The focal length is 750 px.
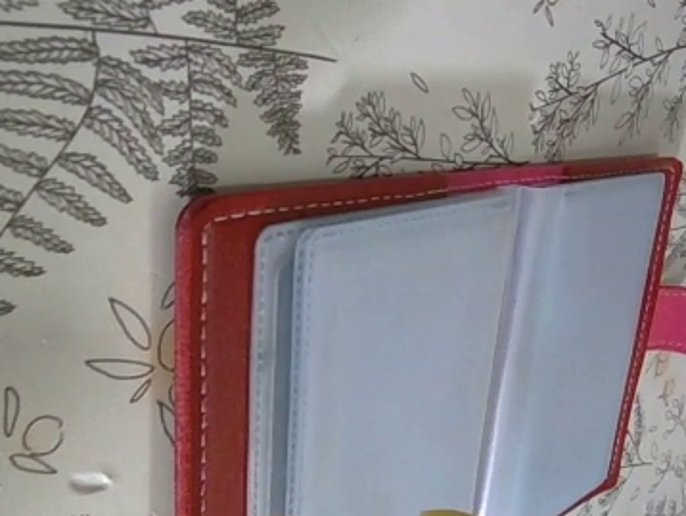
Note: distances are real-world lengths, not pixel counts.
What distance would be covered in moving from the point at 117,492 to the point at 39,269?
0.127ft

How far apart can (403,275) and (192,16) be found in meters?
0.06

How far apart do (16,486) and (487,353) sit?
95 millimetres

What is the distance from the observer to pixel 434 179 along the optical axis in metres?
0.14

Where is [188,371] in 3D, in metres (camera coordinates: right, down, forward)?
(-0.023, 0.017, 0.110)

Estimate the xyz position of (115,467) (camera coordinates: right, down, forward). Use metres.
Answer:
(-0.034, 0.032, 0.112)

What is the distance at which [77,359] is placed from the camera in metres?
0.10

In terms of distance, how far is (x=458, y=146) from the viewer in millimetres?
149

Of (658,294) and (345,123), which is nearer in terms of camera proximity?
(345,123)

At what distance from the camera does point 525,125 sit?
163 mm

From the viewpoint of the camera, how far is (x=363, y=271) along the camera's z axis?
0.12m

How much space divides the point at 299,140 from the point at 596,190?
8.5cm

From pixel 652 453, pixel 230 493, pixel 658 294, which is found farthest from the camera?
pixel 652 453

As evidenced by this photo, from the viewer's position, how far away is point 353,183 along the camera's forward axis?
0.13 meters

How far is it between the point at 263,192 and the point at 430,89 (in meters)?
0.04

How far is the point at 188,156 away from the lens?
0.11 metres

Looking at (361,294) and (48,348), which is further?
(361,294)

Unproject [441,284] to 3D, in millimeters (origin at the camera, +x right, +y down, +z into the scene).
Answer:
(18, 5, 139)

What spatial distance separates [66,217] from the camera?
97 millimetres

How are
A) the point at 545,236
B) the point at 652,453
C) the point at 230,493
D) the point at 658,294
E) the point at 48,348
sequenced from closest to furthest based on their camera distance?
the point at 48,348 < the point at 230,493 < the point at 545,236 < the point at 658,294 < the point at 652,453

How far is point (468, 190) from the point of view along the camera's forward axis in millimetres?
148

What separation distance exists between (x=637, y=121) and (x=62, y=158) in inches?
6.12

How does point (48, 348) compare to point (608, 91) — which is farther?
point (608, 91)
